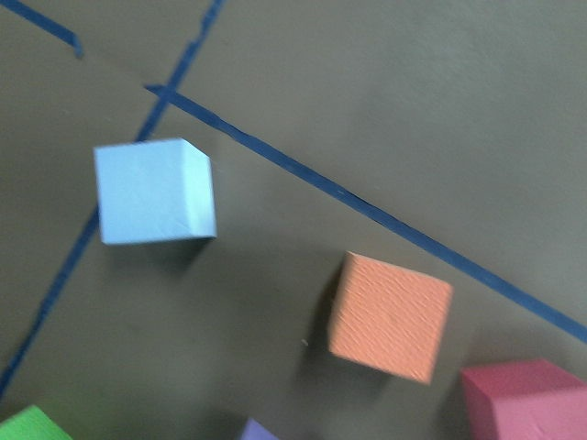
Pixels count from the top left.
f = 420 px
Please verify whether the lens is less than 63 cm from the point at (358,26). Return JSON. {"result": true}
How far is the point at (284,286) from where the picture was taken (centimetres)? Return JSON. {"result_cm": 32.1}
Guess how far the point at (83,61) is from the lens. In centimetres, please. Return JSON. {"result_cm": 33.9}
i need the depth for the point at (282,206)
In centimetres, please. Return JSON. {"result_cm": 32.3}
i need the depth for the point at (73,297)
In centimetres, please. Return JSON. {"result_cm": 33.4}
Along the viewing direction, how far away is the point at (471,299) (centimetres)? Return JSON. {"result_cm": 30.9}
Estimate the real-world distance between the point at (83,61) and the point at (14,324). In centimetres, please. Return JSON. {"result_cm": 21.7}
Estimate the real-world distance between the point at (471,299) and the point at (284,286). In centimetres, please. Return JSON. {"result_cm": 13.7}
